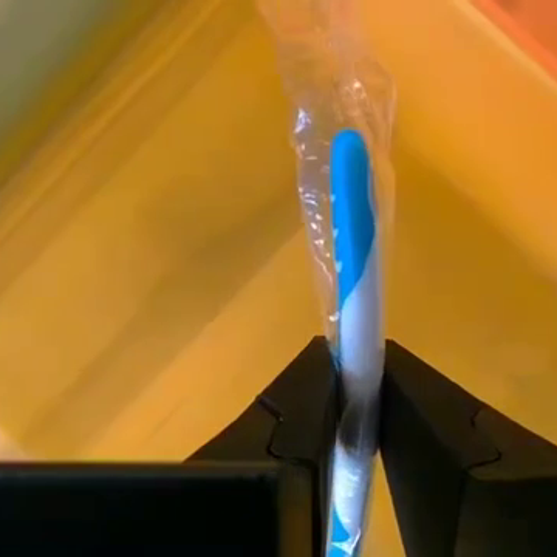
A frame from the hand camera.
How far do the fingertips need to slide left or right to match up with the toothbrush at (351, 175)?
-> Left: 2 mm.
